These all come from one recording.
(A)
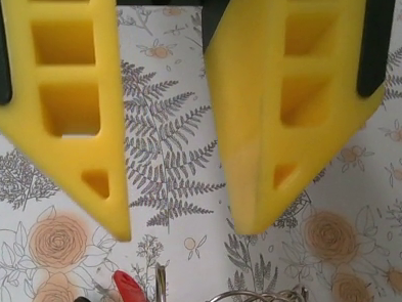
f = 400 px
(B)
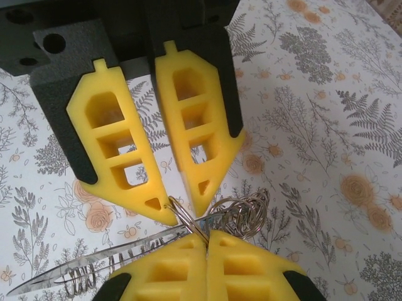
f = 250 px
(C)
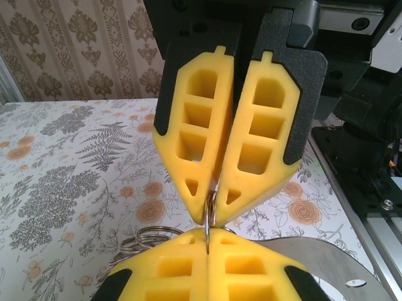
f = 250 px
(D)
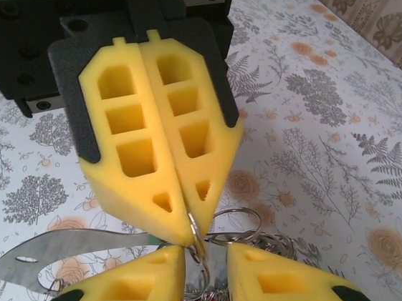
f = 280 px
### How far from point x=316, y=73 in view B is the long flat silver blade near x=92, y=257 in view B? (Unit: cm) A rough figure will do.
41 cm

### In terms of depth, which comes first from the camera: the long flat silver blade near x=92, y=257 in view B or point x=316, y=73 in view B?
The long flat silver blade near x=92, y=257 in view B

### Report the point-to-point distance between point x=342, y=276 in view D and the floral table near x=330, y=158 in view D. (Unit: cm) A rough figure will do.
15 cm

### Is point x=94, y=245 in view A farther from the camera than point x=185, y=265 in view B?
Yes

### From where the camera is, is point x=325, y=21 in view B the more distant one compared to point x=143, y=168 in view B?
Yes

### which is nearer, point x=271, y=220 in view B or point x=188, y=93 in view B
Point x=188, y=93 in view B

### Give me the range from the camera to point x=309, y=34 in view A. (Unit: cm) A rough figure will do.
8 cm

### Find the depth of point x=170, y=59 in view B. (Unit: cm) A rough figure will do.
8 cm

